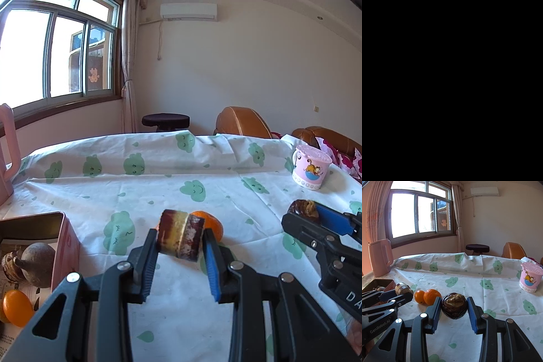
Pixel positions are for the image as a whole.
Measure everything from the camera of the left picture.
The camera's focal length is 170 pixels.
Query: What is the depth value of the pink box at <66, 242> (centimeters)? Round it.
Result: 13 centimeters.
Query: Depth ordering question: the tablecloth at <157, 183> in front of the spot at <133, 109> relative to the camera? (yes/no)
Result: Yes.
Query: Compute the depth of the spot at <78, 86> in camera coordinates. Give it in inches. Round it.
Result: 52 inches.
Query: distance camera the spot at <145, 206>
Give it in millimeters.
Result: 248 millimeters.
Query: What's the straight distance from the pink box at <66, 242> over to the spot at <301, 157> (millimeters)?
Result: 452 millimeters.
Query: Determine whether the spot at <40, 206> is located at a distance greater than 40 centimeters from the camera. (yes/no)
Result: No.
